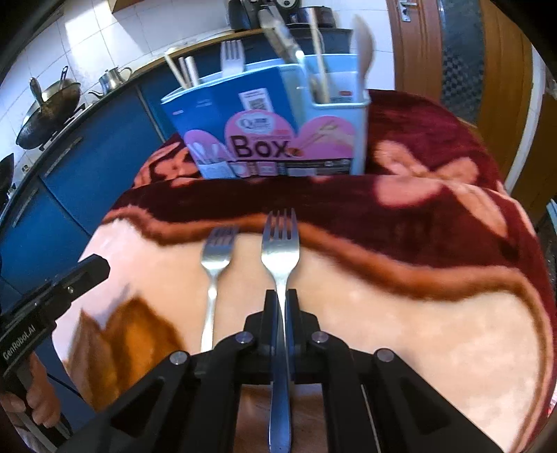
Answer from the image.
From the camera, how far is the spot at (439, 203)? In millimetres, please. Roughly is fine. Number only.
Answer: 143
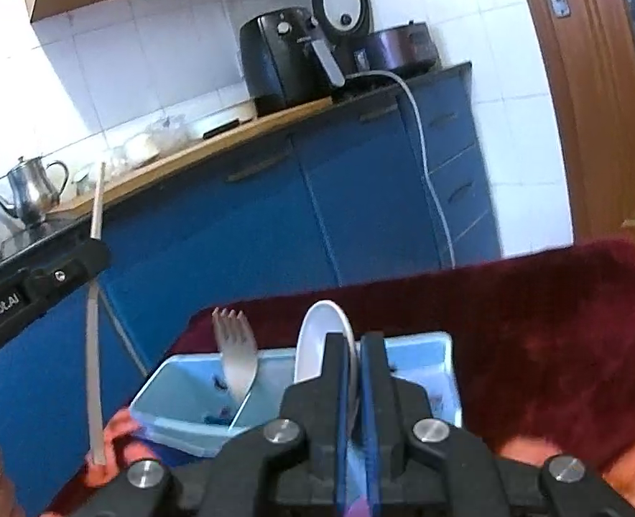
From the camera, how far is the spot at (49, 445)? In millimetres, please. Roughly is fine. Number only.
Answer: 593
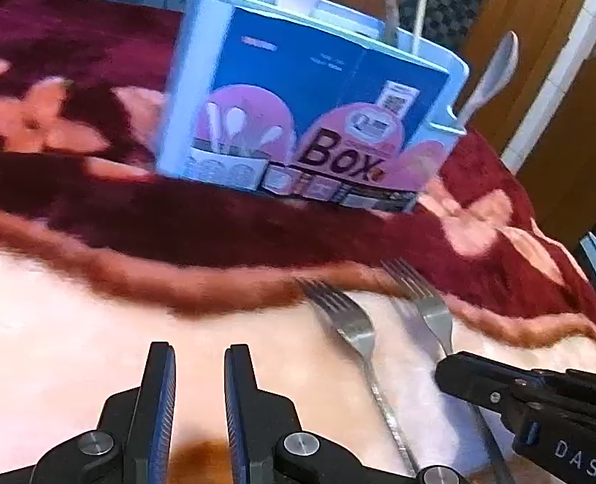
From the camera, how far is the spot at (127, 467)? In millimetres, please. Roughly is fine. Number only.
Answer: 70
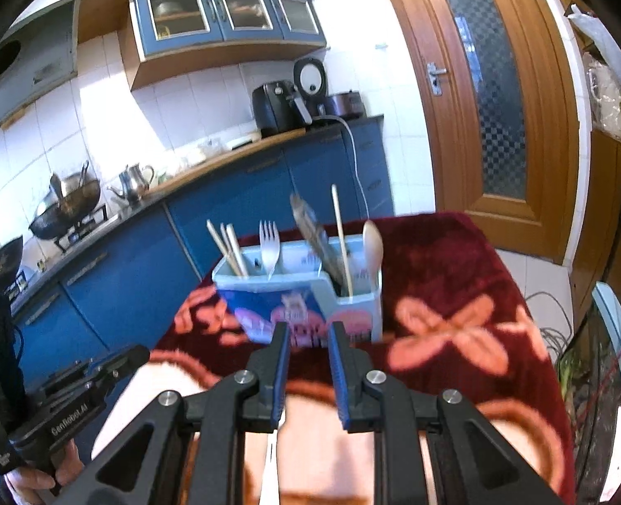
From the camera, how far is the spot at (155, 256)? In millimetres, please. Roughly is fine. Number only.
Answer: 625
